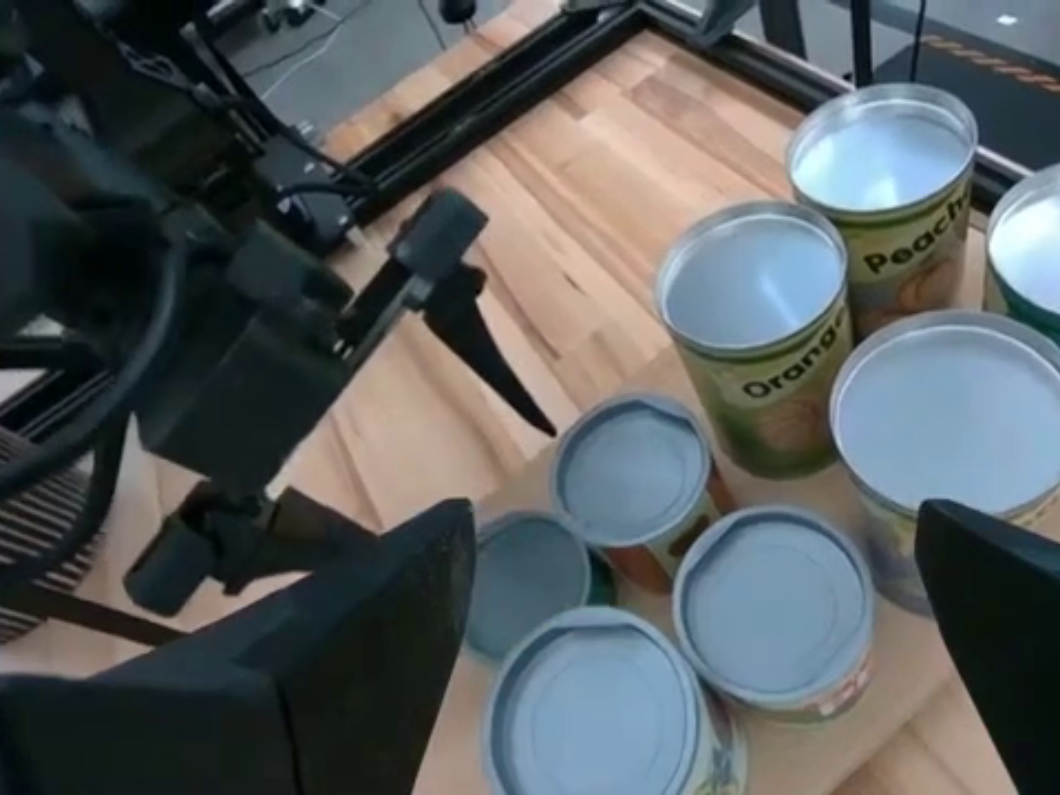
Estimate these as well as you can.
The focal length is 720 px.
one of the cans, width

A gripper closing on one of the cans needs an opening of about 6.5 cm.

